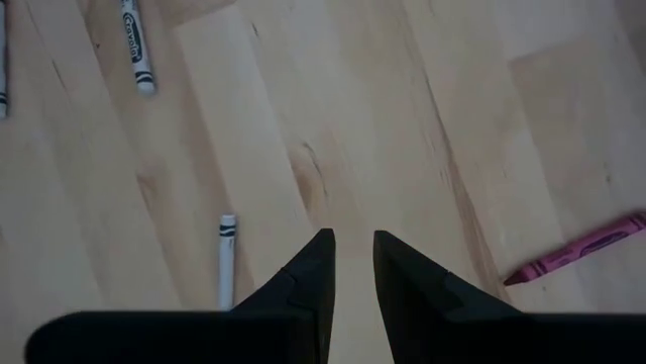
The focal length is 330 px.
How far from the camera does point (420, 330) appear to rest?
0.065m

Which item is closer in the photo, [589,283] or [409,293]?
[409,293]

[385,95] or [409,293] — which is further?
[385,95]

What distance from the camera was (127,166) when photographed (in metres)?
0.199

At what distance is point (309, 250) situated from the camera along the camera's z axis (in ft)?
0.283

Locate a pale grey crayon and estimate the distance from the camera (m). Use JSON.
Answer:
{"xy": [227, 257], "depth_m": 0.194}

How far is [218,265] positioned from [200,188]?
4.8 cm

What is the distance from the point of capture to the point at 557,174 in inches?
7.49

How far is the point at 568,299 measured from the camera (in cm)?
19.1

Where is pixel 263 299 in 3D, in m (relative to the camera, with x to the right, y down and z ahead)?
(-0.011, 0.022, 0.061)

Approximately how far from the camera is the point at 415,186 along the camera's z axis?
0.193 meters

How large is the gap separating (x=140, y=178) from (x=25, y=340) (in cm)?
12.5

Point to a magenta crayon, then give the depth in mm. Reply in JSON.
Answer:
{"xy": [579, 248], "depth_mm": 189}

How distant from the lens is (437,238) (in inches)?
7.62

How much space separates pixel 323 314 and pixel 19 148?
0.237m

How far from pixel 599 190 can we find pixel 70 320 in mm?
243

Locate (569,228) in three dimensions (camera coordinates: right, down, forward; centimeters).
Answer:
(14.3, 2.5, 19.1)

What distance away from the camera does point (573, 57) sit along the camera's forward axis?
189 mm
